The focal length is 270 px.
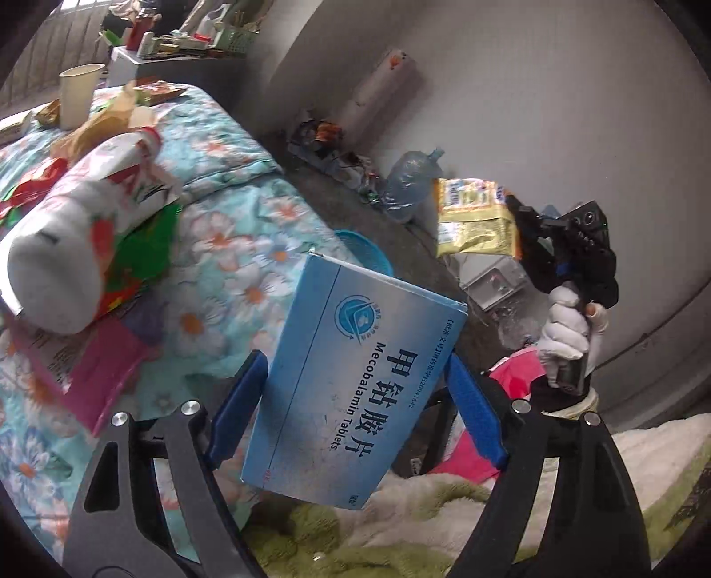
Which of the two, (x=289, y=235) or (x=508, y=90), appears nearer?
(x=289, y=235)

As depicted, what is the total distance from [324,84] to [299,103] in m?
0.212

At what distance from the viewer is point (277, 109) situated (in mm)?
1244

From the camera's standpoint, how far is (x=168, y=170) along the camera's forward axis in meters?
0.236

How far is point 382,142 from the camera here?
155.4 centimetres

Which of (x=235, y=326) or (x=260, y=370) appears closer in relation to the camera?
(x=260, y=370)

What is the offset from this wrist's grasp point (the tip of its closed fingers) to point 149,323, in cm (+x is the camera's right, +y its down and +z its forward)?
(-15.9, -0.4, 3.3)

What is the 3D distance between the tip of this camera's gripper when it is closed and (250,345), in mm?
123

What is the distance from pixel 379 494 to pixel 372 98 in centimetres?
159.8

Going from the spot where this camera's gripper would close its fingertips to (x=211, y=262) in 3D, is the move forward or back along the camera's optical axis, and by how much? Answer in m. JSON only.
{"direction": "forward", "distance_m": 0.101}

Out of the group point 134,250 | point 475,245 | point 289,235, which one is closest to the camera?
point 134,250

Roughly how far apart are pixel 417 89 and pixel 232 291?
1637mm

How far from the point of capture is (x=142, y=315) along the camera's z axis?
0.160 metres

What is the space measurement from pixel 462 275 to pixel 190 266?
1.648 meters

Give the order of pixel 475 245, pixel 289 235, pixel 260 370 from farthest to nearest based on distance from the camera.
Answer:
1. pixel 289 235
2. pixel 475 245
3. pixel 260 370

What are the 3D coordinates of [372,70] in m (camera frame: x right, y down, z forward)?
(0.081, -1.153, 1.156)

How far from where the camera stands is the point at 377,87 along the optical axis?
1.193 m

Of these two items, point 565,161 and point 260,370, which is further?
point 565,161

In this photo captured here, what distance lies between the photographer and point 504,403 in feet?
0.240

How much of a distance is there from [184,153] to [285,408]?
0.326 metres

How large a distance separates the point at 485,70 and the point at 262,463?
1.794m

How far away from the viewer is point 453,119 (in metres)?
1.322

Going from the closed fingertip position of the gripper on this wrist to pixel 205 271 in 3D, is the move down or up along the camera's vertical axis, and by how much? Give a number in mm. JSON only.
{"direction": "up", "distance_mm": 45}

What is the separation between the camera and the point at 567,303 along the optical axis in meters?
0.233

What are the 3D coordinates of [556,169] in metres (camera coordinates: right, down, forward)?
(1.183, -0.674, 1.201)

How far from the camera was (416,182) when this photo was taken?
4.604 feet

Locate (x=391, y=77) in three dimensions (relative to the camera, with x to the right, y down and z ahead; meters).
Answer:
(0.180, -1.089, 1.138)
